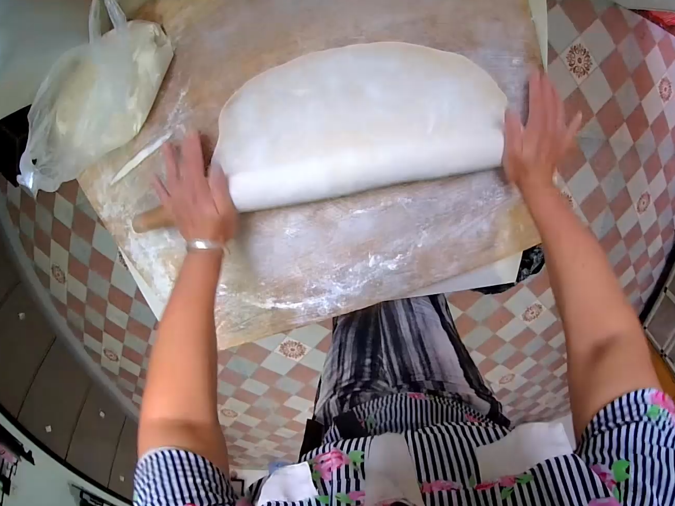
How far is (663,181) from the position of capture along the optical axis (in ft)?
3.08

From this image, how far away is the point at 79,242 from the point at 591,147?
2.12 m

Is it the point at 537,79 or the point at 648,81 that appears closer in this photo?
the point at 537,79

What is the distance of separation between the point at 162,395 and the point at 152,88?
0.37m

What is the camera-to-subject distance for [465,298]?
4.347ft

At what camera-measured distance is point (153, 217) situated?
15.67 inches

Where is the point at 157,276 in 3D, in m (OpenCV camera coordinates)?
(-0.331, 0.040, 0.514)

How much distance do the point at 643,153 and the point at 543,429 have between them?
1.52 meters

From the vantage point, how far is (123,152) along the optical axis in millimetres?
387

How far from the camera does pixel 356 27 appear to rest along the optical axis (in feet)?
1.03

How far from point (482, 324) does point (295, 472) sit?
4.566 feet

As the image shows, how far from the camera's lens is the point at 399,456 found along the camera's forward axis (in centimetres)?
24.7

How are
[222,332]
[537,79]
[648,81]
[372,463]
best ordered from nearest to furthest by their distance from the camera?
[372,463] < [537,79] < [222,332] < [648,81]

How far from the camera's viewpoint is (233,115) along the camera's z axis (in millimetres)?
369

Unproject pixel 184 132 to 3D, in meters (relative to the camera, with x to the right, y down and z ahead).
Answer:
(-0.209, -0.160, 0.370)

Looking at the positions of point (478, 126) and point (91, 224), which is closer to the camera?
point (478, 126)

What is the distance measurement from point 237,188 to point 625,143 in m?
1.48

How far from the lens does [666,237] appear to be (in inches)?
45.16

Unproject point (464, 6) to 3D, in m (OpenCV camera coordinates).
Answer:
(0.149, -0.317, 0.290)

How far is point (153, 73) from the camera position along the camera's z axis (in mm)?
307

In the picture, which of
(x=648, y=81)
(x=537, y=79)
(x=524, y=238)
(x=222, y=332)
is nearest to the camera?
(x=537, y=79)

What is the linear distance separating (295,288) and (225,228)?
0.18 metres

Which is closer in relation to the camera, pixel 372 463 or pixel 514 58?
pixel 372 463
